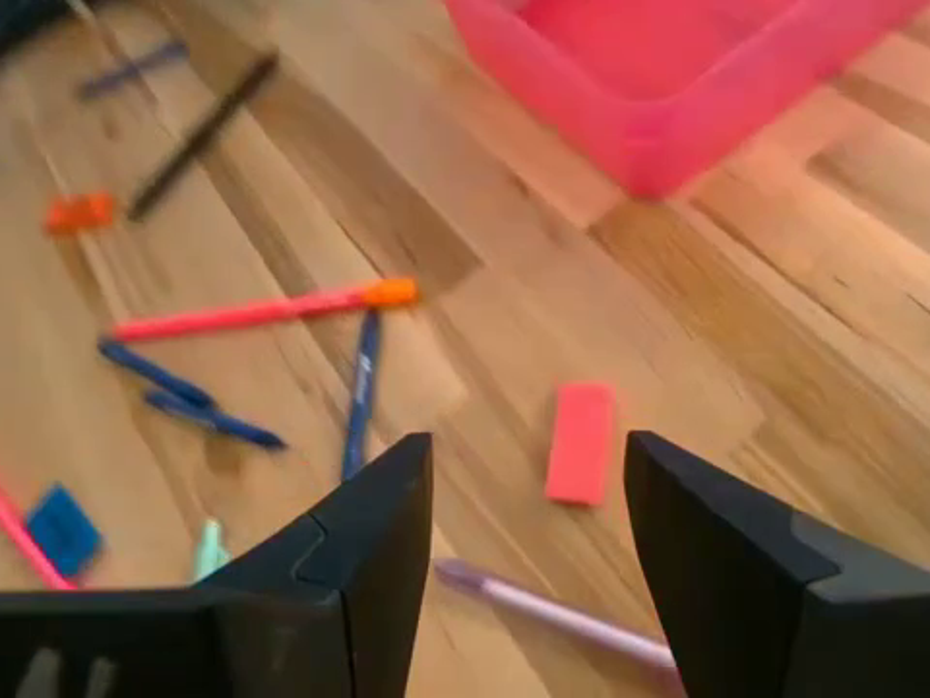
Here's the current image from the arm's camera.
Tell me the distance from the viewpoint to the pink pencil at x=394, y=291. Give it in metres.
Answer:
Roughly 0.305 m.
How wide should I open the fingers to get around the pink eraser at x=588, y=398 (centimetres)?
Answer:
Roughly 2.3 cm.
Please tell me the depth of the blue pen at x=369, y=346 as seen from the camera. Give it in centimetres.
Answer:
Roughly 29.8 cm.
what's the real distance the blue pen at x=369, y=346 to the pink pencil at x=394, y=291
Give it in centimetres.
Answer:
Roughly 2.9 cm.
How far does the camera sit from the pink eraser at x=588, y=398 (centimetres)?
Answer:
Roughly 26.2 cm.
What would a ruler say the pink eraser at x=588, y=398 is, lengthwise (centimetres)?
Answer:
Roughly 5.0 cm.
